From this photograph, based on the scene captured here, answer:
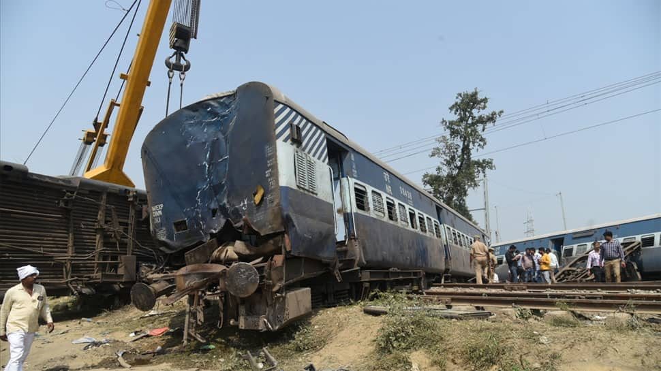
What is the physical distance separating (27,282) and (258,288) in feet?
8.89

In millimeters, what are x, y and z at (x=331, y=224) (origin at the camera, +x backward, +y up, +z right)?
(-6426, -595, 16)

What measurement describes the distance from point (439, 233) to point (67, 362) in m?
10.7

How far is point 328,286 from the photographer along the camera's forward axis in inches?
294

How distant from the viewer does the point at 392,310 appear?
18.5 ft

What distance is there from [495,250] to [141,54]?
21.0 metres

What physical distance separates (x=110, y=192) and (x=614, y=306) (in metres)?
10.3

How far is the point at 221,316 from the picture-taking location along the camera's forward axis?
563 cm

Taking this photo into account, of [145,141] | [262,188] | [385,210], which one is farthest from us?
[385,210]

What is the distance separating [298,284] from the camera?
6148 mm

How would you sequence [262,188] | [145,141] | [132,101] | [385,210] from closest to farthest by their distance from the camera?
[262,188] < [145,141] < [385,210] < [132,101]

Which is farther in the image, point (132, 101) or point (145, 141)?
point (132, 101)

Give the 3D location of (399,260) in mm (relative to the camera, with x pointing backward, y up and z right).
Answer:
(-9203, -1644, 1517)

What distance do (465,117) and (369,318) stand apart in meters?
28.0

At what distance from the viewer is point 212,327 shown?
6652 mm

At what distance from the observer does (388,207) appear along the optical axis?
361 inches

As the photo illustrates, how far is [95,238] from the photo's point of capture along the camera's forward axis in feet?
31.2

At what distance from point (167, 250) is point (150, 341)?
62.4 inches

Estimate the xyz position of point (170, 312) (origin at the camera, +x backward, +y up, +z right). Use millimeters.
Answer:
(-8914, -2692, -3394)

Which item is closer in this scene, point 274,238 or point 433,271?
point 274,238

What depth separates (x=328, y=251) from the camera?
6.28 metres

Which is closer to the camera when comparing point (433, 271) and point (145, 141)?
point (145, 141)

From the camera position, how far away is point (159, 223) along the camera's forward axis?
6695mm
